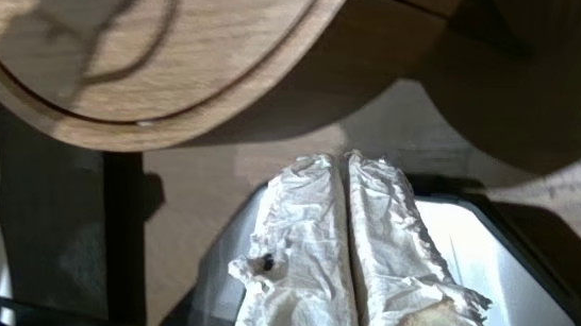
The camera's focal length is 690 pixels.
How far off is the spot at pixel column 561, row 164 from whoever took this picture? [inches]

34.3in or so.

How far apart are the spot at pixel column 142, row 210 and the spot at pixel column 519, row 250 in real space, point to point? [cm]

About 72.8cm apart.

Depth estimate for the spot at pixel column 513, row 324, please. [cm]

It's 66.0cm away.

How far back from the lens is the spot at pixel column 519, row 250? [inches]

Around 26.2in.

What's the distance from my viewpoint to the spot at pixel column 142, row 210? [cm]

120.8cm or so.

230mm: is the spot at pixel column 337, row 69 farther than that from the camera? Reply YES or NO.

YES

